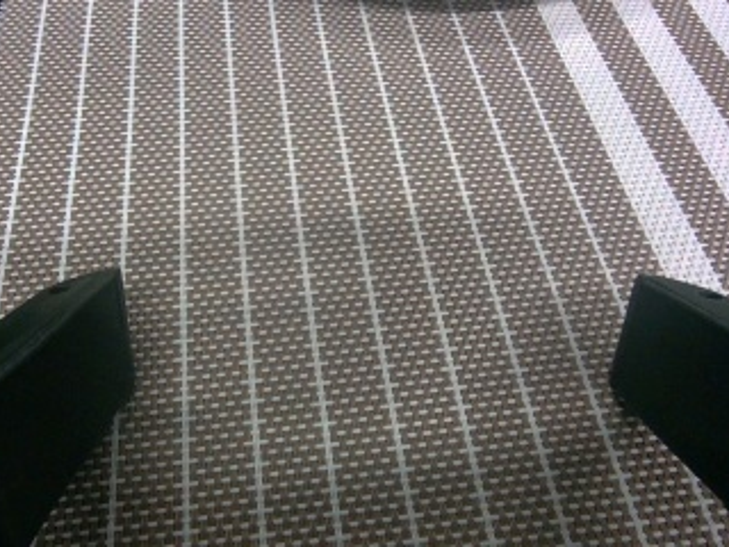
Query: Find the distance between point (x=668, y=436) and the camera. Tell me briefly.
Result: Close to 7.8 centimetres.
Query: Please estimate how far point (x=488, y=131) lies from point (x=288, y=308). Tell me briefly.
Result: About 6.7 centimetres, straight-line.
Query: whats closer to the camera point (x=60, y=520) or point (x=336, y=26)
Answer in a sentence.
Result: Point (x=60, y=520) is closer.
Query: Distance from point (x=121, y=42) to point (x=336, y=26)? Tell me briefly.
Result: approx 5.9 centimetres
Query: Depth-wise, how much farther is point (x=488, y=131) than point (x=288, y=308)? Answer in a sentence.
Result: Point (x=488, y=131) sits 2.5 centimetres further back.
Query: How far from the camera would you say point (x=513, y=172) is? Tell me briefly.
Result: Close to 11.9 centimetres.
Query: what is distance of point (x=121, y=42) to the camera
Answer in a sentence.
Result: Point (x=121, y=42) sits about 12.9 centimetres away.
